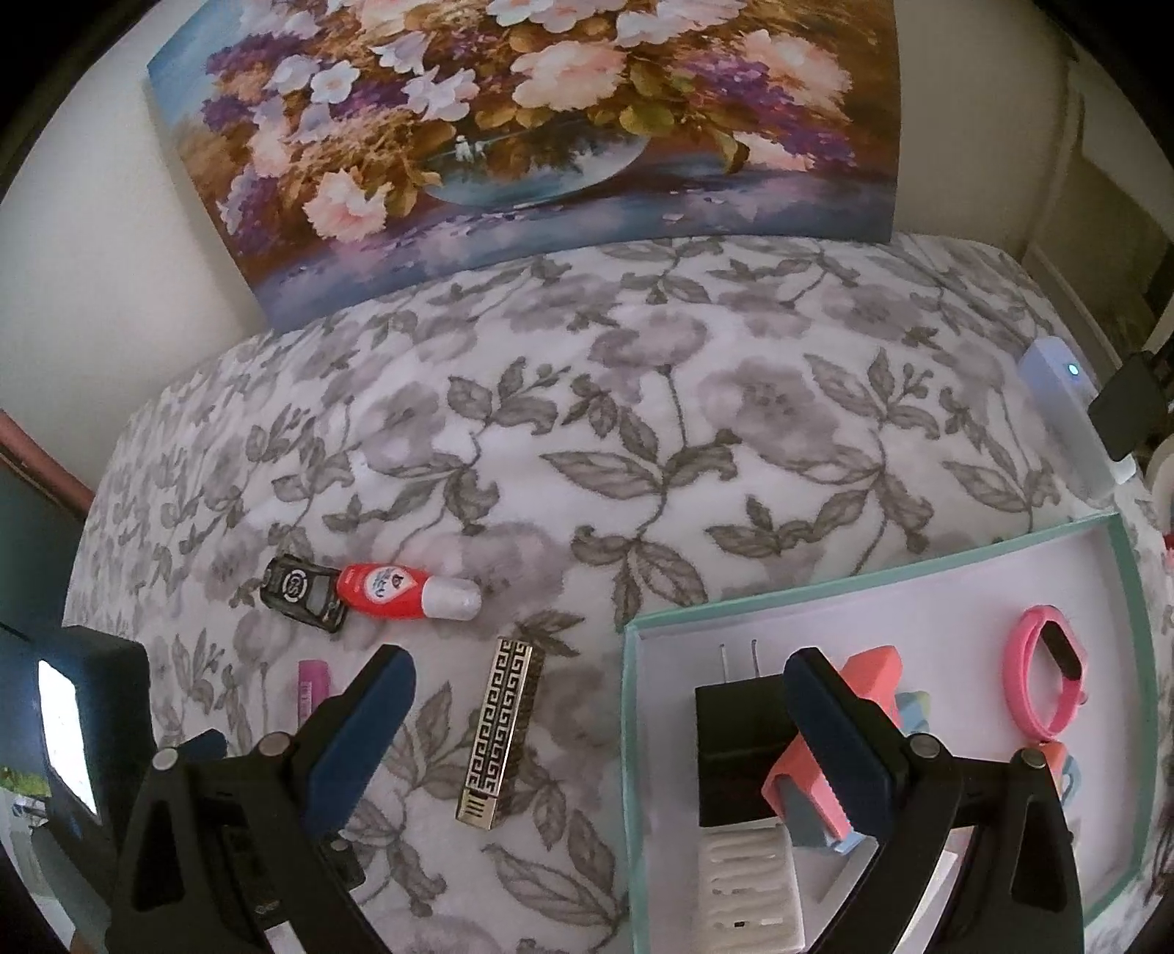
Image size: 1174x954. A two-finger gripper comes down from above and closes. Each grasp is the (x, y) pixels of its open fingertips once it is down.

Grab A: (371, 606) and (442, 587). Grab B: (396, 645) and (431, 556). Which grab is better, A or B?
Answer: B

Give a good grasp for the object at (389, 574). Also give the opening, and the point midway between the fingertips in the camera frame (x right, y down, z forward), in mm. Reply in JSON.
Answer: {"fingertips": [[407, 644], [420, 550]], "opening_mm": 47, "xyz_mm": [-87, 38, 201]}

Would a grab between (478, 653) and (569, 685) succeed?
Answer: Yes

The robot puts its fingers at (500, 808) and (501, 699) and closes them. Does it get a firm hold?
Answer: No

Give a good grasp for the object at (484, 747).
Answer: [[465, 724], [548, 751]]

